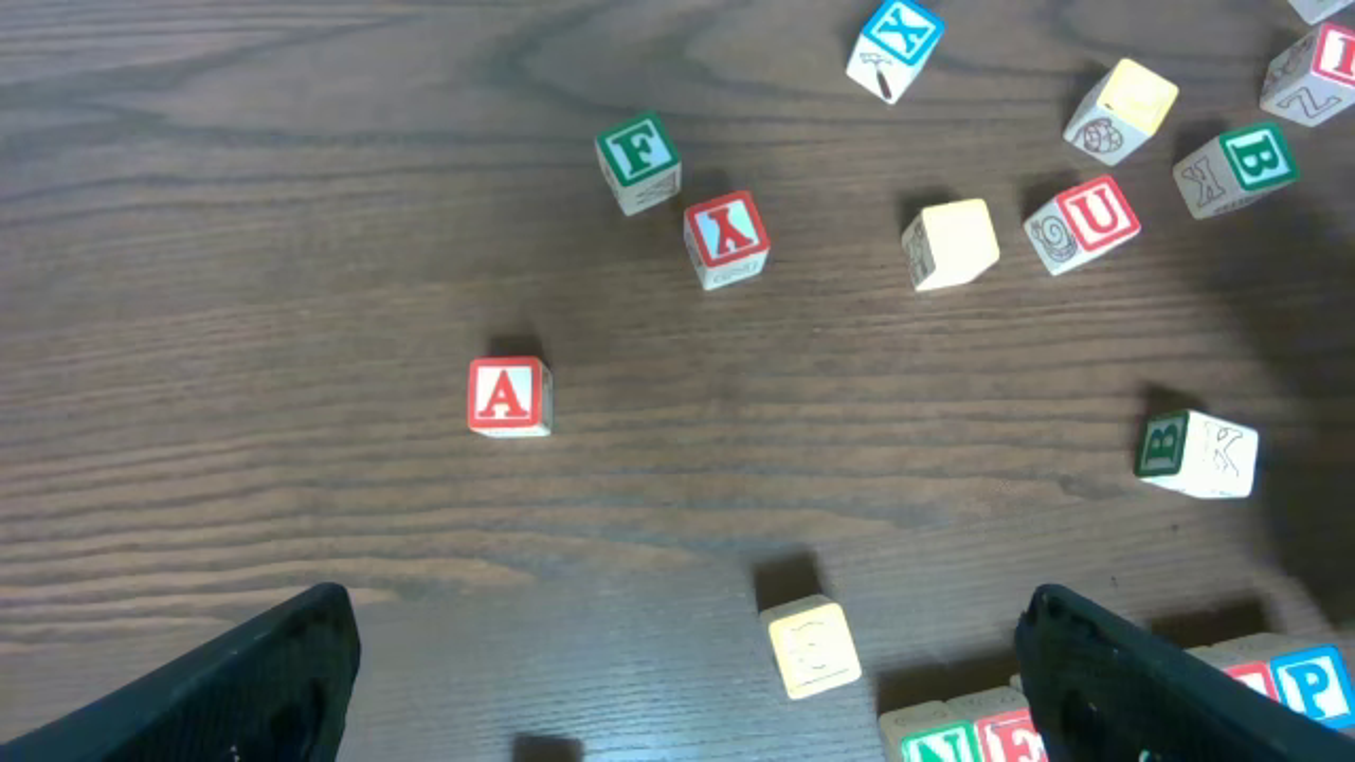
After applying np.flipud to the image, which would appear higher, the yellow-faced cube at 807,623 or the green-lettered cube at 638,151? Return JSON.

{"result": "the yellow-faced cube"}

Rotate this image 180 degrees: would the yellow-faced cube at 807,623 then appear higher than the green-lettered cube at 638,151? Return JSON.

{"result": "yes"}

